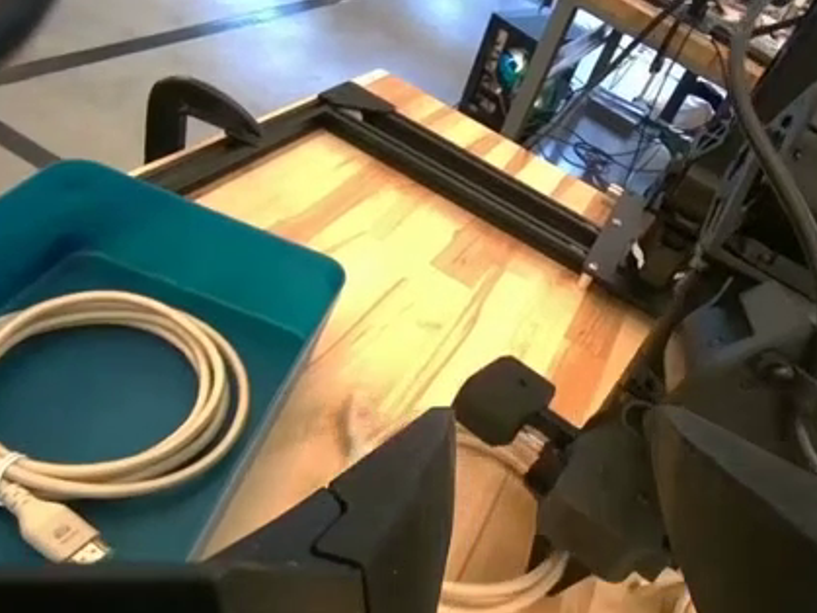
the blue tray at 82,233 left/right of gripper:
left
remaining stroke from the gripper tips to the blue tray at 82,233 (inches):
12.1
